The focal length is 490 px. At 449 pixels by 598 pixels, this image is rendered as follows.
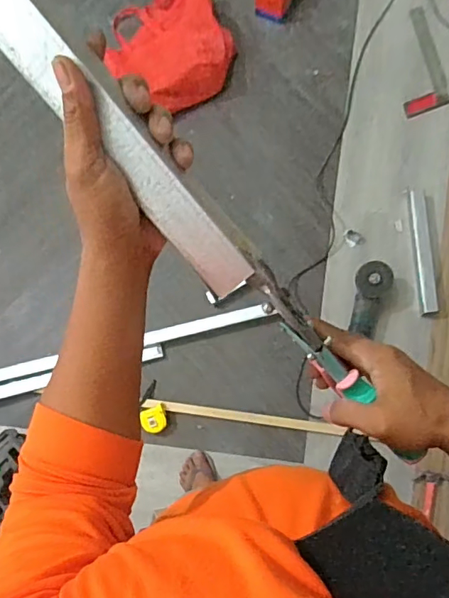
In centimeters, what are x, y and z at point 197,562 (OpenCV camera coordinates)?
(-1.5, 14.7, 24.1)

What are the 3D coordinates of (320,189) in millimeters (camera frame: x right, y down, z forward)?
(260, -266, 1579)

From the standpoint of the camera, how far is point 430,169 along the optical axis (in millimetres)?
1561

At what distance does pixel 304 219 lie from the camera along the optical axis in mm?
1564

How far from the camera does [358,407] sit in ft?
1.34

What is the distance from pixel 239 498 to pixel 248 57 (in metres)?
1.56

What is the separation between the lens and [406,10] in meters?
1.69

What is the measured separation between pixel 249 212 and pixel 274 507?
1277 millimetres

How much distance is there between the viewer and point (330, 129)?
161.1 centimetres

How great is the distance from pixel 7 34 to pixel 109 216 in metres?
0.12

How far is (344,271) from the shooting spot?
1.49m

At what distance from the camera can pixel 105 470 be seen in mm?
386

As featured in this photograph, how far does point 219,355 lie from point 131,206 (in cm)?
109.5

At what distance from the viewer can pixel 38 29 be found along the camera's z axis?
36.6 centimetres

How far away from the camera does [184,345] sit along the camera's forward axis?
1482 millimetres

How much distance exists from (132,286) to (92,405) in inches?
4.06

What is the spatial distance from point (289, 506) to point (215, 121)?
1.46 m

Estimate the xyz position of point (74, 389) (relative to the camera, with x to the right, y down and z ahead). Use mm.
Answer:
(-126, 78, 390)
